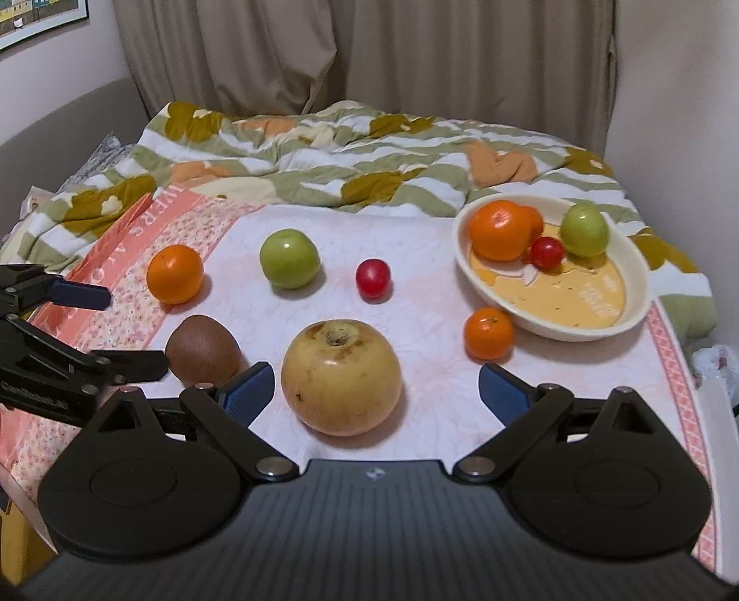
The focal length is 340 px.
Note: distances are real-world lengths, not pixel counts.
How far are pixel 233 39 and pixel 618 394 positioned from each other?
1.56m

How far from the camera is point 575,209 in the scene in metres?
0.29

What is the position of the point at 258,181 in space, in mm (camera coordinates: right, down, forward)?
(-278, -247, 774)

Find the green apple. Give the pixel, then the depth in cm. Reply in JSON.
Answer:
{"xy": [290, 259], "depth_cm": 27.8}

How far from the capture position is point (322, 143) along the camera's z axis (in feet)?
3.35

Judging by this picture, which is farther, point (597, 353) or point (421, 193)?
point (421, 193)

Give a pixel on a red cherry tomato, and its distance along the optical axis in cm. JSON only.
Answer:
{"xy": [548, 252], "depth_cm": 28.6}

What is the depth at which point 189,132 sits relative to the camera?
3.121 feet

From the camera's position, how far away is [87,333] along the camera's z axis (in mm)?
269

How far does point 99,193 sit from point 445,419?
1131 millimetres

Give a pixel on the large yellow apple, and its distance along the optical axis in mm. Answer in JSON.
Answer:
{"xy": [342, 377], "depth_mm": 174}

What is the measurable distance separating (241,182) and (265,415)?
0.70 meters

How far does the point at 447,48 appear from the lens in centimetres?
110.1

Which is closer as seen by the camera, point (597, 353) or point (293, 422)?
point (293, 422)

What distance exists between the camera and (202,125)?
0.96 m

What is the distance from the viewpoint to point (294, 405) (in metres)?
0.18

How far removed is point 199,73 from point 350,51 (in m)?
0.69

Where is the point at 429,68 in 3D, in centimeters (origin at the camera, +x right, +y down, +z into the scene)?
(22.3, -86.7, 117.8)

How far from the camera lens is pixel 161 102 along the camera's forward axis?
1.28m

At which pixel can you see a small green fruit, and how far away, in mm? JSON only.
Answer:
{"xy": [584, 230], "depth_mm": 283}

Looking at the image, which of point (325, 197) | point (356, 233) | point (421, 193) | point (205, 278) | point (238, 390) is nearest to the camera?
point (238, 390)
